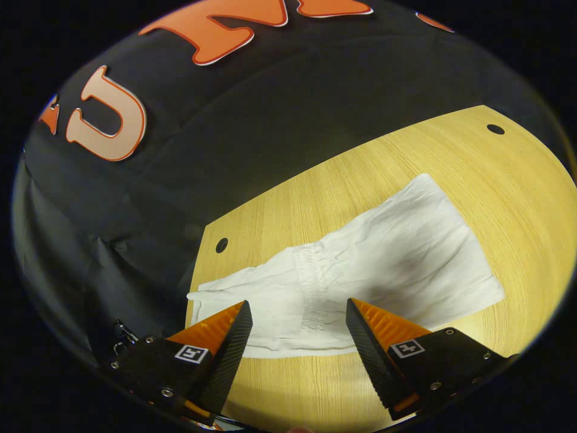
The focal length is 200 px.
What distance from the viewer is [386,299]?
0.202 m

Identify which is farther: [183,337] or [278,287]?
[278,287]

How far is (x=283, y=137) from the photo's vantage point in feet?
1.349

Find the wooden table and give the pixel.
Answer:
(525, 198)

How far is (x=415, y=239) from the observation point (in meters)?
0.209

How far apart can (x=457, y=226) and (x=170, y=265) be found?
86.8cm

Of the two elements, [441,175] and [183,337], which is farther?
[441,175]

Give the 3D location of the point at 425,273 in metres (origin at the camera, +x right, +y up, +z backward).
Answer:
(0.168, -0.078, -0.181)

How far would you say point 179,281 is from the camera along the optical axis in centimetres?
71.7

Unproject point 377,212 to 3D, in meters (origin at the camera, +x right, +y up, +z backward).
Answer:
(0.143, 0.008, -0.285)

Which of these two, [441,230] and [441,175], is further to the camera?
[441,175]

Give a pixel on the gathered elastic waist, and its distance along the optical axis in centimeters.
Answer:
[310, 282], 29.5 centimeters

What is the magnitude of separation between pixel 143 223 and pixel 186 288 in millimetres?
428

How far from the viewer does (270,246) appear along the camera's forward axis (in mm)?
469

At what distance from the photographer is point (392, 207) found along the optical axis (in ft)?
0.882

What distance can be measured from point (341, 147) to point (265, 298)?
449mm

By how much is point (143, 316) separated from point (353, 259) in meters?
0.920

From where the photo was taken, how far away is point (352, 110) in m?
0.352

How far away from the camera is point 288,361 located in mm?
254
